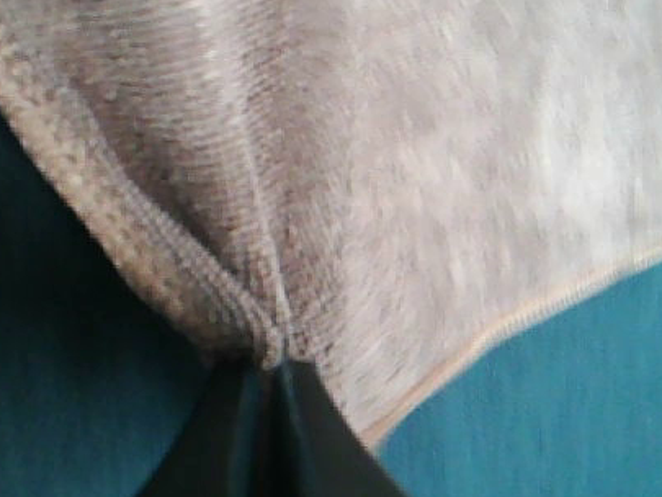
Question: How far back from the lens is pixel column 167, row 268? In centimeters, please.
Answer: 12.5 cm

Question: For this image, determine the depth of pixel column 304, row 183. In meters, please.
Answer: 0.149 m

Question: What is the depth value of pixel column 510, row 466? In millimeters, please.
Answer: 226 mm

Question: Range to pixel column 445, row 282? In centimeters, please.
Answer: 18.4 cm

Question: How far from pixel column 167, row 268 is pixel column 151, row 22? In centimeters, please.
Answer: 3.8 cm

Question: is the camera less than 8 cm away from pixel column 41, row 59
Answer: No

